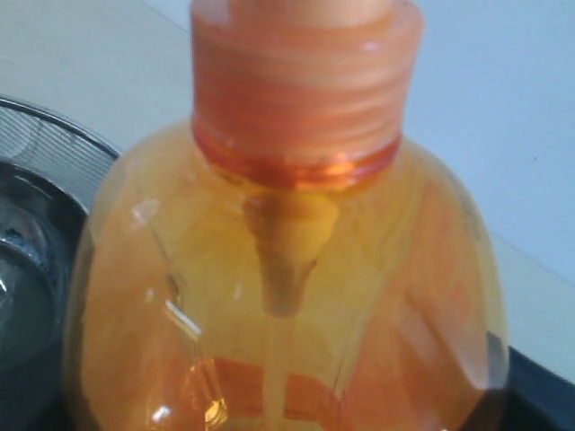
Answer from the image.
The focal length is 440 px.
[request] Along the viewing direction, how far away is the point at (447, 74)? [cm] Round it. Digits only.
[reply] 47
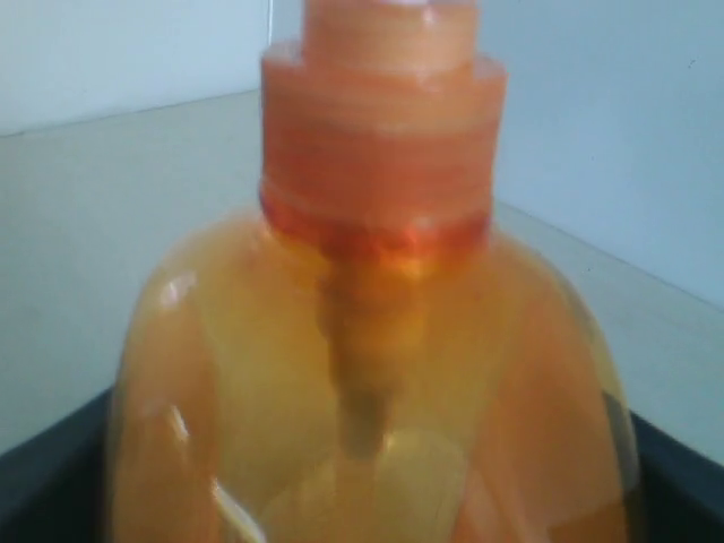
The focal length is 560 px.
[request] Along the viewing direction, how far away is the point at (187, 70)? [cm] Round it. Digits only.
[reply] 70
